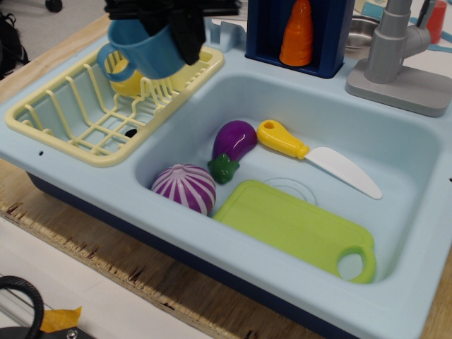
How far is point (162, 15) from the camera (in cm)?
30.8
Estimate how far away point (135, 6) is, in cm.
31.0
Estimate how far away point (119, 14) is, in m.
0.319
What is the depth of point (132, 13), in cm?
31.5
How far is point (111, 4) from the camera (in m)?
0.316
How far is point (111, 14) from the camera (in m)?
0.321
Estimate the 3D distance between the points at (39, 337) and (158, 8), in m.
0.231
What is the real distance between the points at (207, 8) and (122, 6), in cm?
6.8
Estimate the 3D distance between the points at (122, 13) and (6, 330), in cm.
23.0
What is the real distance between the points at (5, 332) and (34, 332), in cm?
1.9
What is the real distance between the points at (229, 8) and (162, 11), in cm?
5.2
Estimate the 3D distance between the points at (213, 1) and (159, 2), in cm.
4.2
